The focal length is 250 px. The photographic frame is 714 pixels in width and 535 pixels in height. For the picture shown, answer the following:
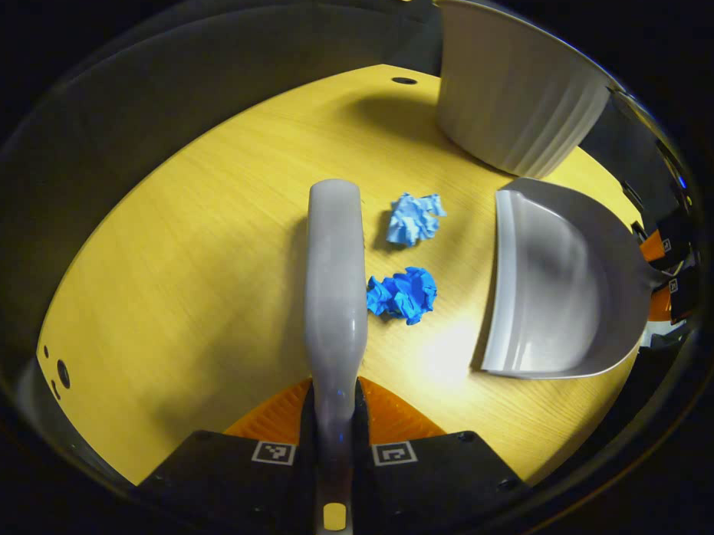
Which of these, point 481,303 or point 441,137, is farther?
point 441,137

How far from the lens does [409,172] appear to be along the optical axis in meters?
0.230

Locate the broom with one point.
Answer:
(334, 282)

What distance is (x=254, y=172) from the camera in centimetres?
22.4

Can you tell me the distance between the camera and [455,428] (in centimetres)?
14.0

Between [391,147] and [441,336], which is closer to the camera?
[441,336]

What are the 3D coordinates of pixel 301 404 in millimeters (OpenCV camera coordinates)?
(-28, 83, 110)

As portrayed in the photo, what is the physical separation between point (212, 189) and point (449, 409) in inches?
12.54

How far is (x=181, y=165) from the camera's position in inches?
9.00

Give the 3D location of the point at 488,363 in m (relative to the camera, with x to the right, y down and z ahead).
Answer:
(0.100, 0.080, 0.152)

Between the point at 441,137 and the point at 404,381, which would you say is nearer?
the point at 404,381

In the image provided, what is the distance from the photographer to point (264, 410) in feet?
0.321

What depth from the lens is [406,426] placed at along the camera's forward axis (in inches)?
3.51

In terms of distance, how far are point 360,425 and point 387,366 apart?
0.233 feet

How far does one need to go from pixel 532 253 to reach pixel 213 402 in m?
0.316

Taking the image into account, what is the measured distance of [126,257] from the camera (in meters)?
0.180

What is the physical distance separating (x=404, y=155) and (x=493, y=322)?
208mm

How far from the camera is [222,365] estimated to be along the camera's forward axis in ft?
0.502
